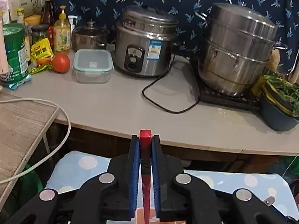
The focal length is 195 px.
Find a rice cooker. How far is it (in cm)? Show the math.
Location: (145, 43)
Edges: (135, 77), (151, 9)
Apparent size = √((151 - 135)² + (77 - 9)²) = 70 px
Physical size ≈ 27.4 cm
Depth = focal length · physical size / apparent size = 195 · 27.4 / 70 = 76.3 cm
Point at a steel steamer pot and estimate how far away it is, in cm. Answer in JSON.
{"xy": [237, 49], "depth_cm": 60.3}
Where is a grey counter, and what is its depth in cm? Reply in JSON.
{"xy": [132, 106], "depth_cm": 62.7}
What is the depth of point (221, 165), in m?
0.785
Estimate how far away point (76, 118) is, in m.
0.532
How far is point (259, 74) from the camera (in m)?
0.677
